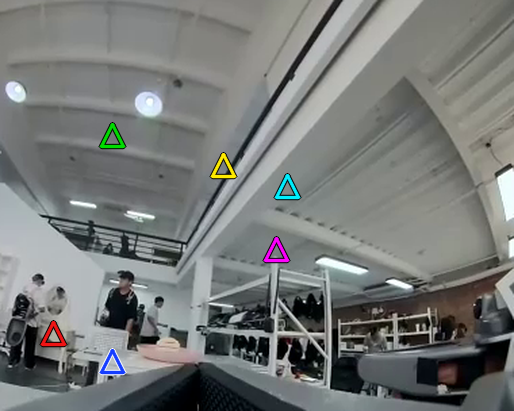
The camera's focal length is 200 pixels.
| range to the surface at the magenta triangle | 3.66 m |
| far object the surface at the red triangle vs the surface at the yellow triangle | The surface at the yellow triangle |
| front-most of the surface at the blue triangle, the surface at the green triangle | The surface at the blue triangle |
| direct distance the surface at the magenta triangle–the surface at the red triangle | 4.30 m |
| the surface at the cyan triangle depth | 1.92 m |
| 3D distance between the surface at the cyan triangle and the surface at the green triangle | 5.32 m |
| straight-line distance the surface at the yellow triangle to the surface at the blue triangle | 5.14 m |
